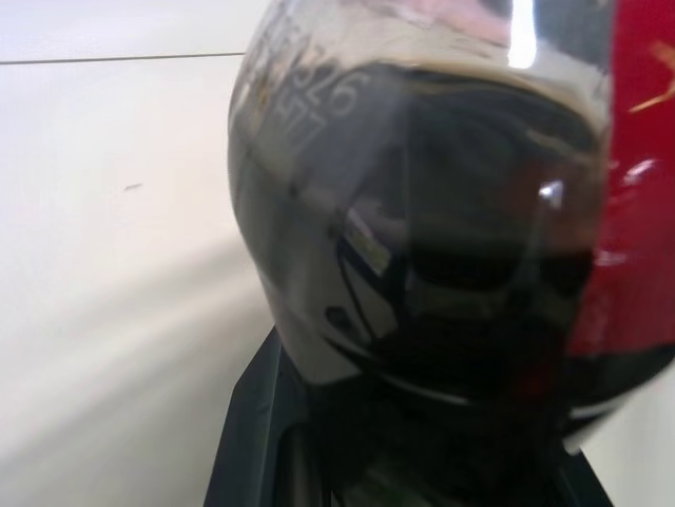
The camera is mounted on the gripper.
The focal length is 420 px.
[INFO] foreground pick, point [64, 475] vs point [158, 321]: Point [64, 475]
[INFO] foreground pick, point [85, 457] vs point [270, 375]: Point [270, 375]
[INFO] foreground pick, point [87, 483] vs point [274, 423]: Point [274, 423]
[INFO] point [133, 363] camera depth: 12.1 centimeters
